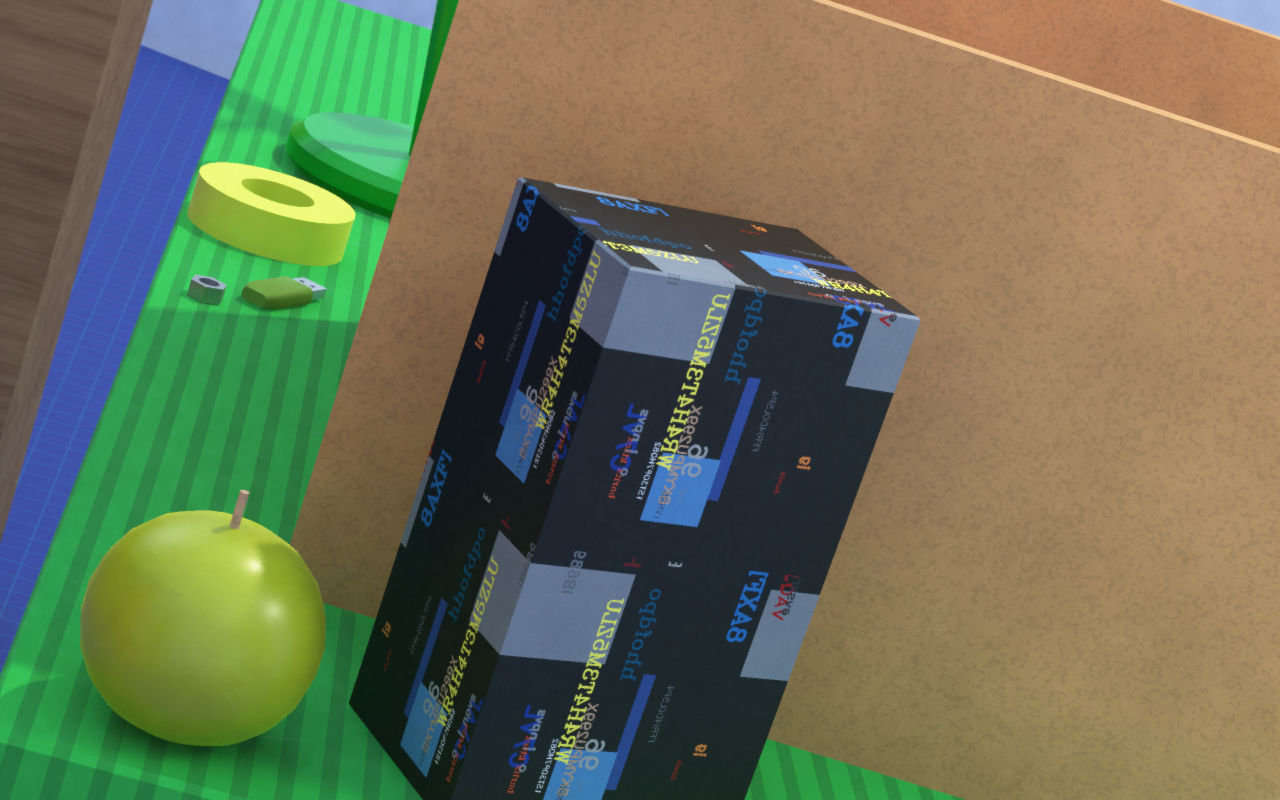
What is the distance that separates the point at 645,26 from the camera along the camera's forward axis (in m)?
0.866

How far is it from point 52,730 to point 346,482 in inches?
6.08

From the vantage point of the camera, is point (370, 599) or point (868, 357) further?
point (370, 599)

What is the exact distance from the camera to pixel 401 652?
830 millimetres

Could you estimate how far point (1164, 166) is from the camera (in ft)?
2.875

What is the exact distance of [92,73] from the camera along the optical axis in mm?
2170

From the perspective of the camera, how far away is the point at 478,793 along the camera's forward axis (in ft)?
2.625

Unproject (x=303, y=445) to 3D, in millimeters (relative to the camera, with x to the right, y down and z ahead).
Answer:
(-116, 16, 1044)

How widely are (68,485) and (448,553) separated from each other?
2.256 m

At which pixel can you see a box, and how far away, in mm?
(627, 504), 784 mm

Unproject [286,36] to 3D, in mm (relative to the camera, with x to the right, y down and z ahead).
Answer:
(-194, -199, 1656)

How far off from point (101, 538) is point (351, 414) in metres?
0.085

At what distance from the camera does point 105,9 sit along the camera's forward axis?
215.6 cm

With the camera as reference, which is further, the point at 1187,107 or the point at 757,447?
the point at 1187,107

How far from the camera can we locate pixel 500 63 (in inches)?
34.22

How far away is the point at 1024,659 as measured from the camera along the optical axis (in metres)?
0.921

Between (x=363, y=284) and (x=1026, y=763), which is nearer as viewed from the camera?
(x=1026, y=763)

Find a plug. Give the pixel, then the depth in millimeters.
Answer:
(282, 292), 1180 millimeters

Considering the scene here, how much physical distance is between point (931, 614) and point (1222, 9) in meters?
3.621
